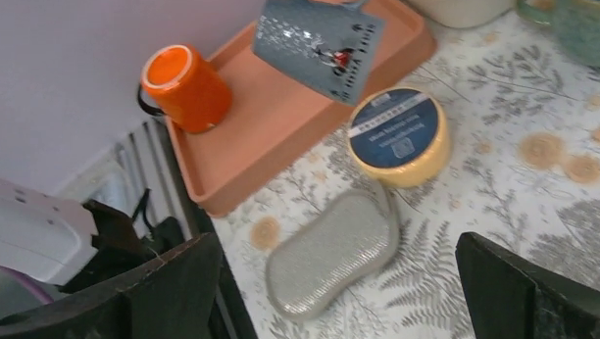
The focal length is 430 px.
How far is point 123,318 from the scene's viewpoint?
8.7cm

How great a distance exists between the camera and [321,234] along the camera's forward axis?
0.434 m

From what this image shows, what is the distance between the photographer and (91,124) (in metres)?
0.685

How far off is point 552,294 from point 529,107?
380 mm

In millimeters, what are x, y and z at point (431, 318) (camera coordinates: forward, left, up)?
(360, -117, -132)

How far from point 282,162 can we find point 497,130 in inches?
9.63

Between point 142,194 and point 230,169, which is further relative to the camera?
point 142,194

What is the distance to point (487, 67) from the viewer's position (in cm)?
45.2

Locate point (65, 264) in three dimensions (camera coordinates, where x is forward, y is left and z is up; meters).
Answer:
(0.376, 0.199, -0.081)

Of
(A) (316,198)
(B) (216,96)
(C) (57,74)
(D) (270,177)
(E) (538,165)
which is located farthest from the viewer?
(C) (57,74)

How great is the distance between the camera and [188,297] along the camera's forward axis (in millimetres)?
122

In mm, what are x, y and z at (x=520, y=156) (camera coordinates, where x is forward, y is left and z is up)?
(388, -211, 13)

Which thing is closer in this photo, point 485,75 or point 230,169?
point 485,75

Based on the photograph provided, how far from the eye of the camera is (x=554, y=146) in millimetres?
376

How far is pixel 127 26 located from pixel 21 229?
1.185 feet

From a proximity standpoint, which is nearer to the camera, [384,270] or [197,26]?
[384,270]

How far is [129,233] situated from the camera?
1.410ft

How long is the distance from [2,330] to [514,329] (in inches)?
4.01

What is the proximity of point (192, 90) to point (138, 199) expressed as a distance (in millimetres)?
187

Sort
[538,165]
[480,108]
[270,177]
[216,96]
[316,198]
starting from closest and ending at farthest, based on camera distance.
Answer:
[538,165] < [480,108] < [316,198] < [270,177] < [216,96]

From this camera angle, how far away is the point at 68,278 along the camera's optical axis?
38.4 cm

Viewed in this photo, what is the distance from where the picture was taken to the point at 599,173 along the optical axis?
0.346m

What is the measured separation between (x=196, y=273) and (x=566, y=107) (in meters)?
0.398
